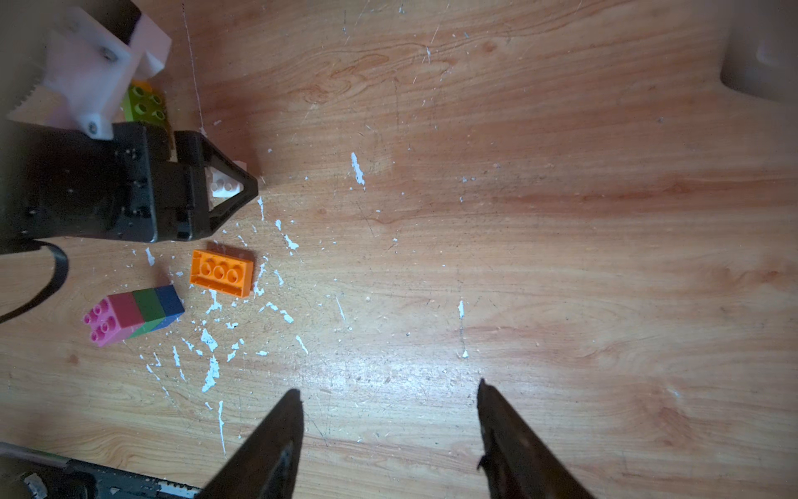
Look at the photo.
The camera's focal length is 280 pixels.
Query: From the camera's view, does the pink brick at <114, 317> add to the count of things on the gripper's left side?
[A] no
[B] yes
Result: B
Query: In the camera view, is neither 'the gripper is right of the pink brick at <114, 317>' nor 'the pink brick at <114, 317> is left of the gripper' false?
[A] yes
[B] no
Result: A
